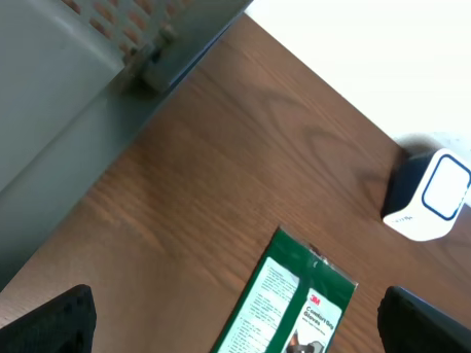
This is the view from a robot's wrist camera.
Alignment to the green packet at pixel <288, 313>, two components please: lateral and vertical.
Answer: Right by 6.1cm, then down by 24.5cm
How far past the fingertips, in the pointing direction, is the green packet at pixel <288, 313>?
Answer: 22.6cm
